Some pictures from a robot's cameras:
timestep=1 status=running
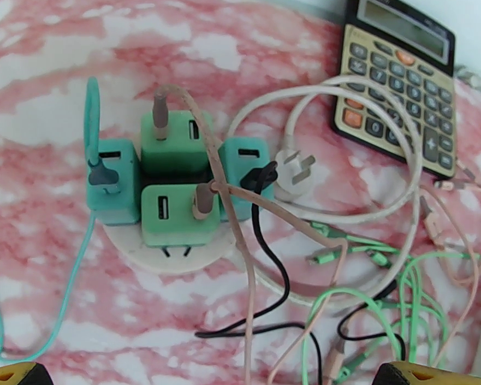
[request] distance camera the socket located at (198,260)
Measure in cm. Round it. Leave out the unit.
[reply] 24
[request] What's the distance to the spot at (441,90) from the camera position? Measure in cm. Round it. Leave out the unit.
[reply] 33
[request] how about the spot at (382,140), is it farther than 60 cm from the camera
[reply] no
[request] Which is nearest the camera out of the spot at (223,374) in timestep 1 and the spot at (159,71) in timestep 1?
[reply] spot at (223,374) in timestep 1
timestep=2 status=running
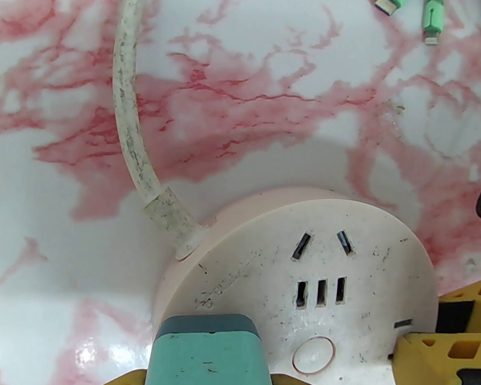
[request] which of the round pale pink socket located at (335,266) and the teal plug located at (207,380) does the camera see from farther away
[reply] round pale pink socket
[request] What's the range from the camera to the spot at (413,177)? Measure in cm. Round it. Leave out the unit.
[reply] 14
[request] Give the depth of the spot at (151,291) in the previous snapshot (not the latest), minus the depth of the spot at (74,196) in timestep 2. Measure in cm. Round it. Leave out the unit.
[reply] 13
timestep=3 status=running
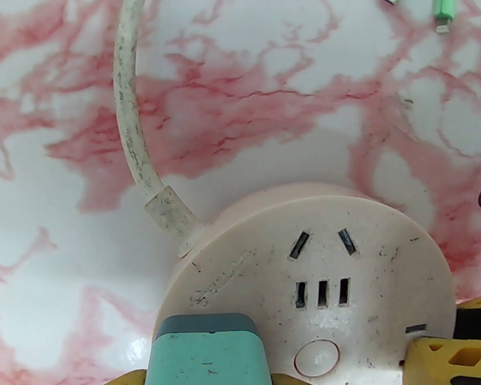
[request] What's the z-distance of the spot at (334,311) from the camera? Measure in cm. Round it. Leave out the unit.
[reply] 10
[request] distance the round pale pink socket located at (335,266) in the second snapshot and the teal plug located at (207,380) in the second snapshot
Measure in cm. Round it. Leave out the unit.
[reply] 5
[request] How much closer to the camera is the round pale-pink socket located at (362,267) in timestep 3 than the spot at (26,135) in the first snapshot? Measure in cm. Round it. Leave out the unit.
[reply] 15
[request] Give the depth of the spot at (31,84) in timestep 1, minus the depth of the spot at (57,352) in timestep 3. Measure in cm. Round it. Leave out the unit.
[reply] 13
